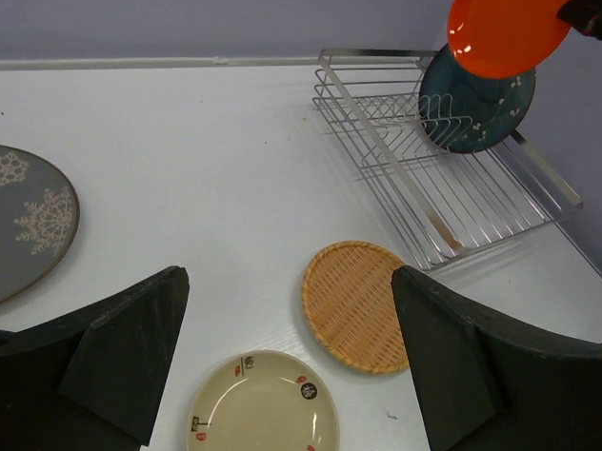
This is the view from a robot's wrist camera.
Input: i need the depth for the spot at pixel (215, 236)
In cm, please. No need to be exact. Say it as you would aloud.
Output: forty-eight centimetres
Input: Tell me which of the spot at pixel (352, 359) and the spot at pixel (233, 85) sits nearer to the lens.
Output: the spot at pixel (352, 359)
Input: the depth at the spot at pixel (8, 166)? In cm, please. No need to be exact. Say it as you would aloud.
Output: forty-three centimetres
